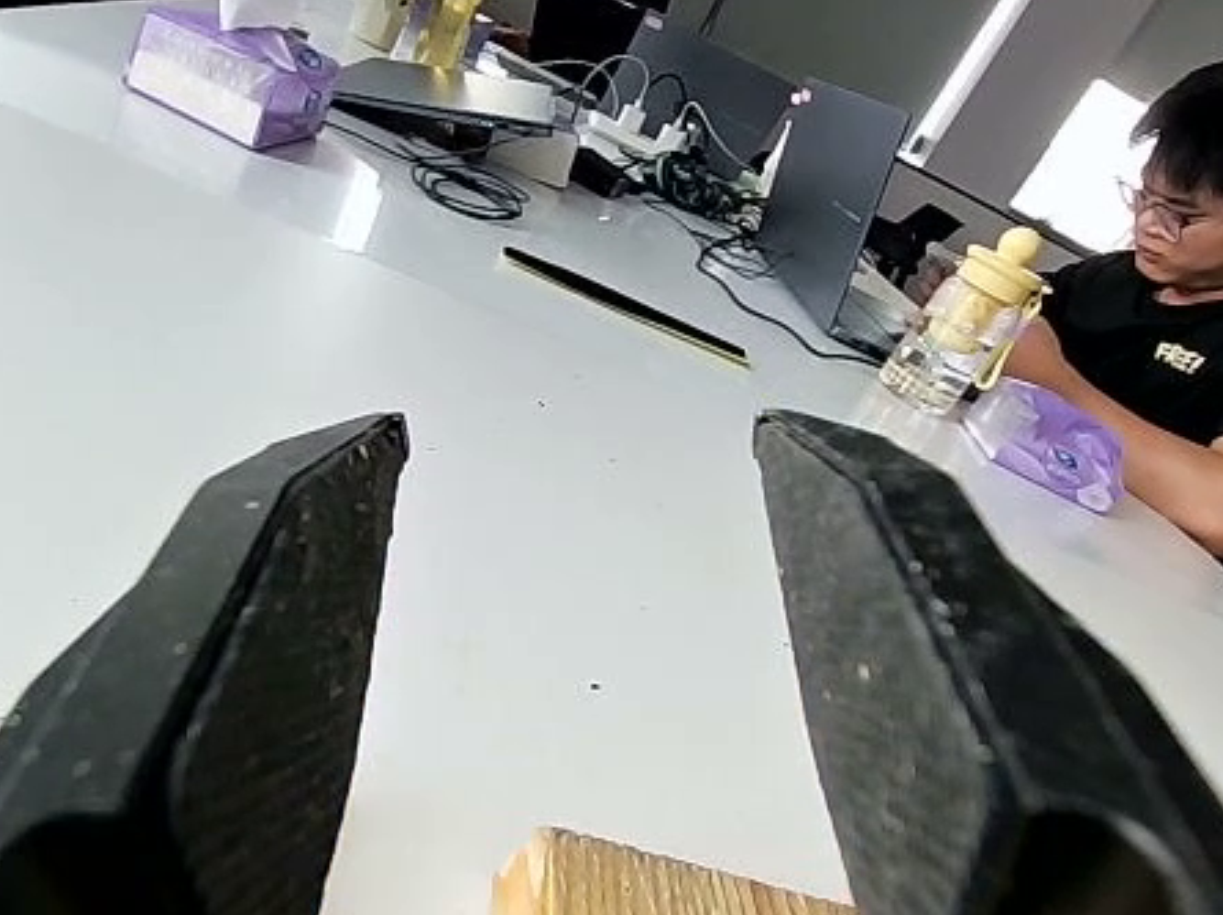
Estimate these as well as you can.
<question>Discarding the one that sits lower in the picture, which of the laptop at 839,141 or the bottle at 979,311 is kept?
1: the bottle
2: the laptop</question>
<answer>2</answer>
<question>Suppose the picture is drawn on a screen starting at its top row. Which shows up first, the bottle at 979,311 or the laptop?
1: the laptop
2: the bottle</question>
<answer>1</answer>
